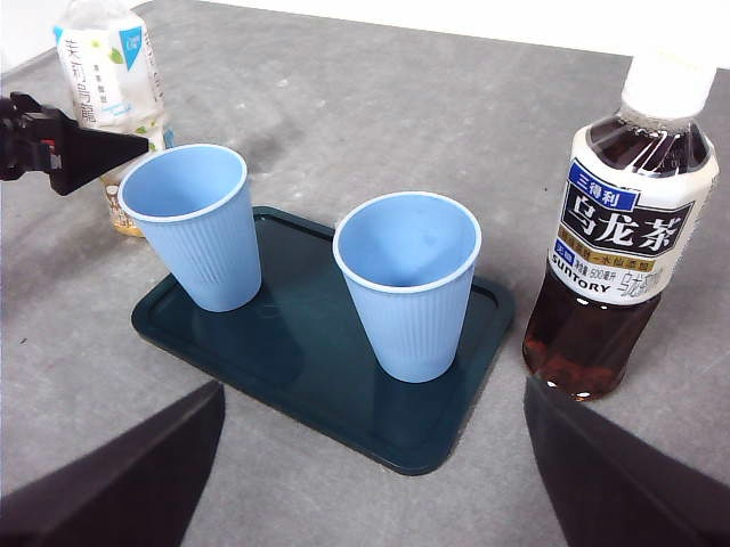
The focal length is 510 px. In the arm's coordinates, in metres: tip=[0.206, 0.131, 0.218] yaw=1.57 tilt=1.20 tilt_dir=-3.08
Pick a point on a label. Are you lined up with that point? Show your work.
Label: at (627, 222)
Going straight down, the gripper lands: below the image
Offset right in the image ≈ 0.103 m
Offset up in the image ≈ 0.108 m
Image right, in the arm's axes = (cos(yaw), sin(yaw)) = (cos(1.57), sin(1.57)) = (0.001, 1.000)
Image up, in the arm's axes = (-sin(yaw), cos(yaw)) = (-1.000, 0.001)
Move = offset right × image right + offset up × image up = 0.103 × (0.001, 1.000) + 0.108 × (-1.000, 0.001) = (-0.108, 0.103) m
Goal = tip + move = (0.206, 0.131) + (-0.108, 0.103) = (0.098, 0.234) m
Distance to move = √((-0.108)² + 0.103²) = 0.149 m
Lined up (within 0.02 m)? 0.149 ≥ 0.02, so no
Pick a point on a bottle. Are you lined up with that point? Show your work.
Bottle: at (642, 171)
Going straight down, the gripper lands: below the image
Offset right in the image ≈ 0.106 m
Offset up in the image ≈ 0.114 m
Image right, in the arm's axes = (cos(yaw), sin(yaw)) = (cos(1.57), sin(1.57)) = (0.001, 1.000)
Image up, in the arm's axes = (-sin(yaw), cos(yaw)) = (-1.000, 0.001)
Move = offset right × image right + offset up × image up = 0.106 × (0.001, 1.000) + 0.114 × (-1.000, 0.001) = (-0.114, 0.106) m
Goal = tip + move = (0.206, 0.131) + (-0.114, 0.106) = (0.092, 0.237) m
Distance to move = √((-0.114)² + 0.106²) = 0.156 m
Lined up (within 0.02 m)? 0.156 ≥ 0.02, so no
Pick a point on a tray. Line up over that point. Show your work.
Tray: at (292, 348)
Going straight down, the gripper lands: below the image
Offset right in the image ≈ -0.084 m
Offset up in the image ≈ 0.162 m
Image right, in the arm's axes = (cos(yaw), sin(yaw)) = (cos(1.57), sin(1.57)) = (0.001, 1.000)
Image up, in the arm's axes = (-sin(yaw), cos(yaw)) = (-1.000, 0.001)
Move = offset right × image right + offset up × image up = -0.084 × (0.001, 1.000) + 0.162 × (-1.000, 0.001) = (-0.162, -0.084) m
Goal = tip + move = (0.206, 0.131) + (-0.162, -0.084) = (0.044, 0.047) m
Distance to move = √((-0.162)² + (-0.084)²) = 0.182 m
Lined up to begin with (within 0.02 m)? 0.182 ≥ 0.02, so no
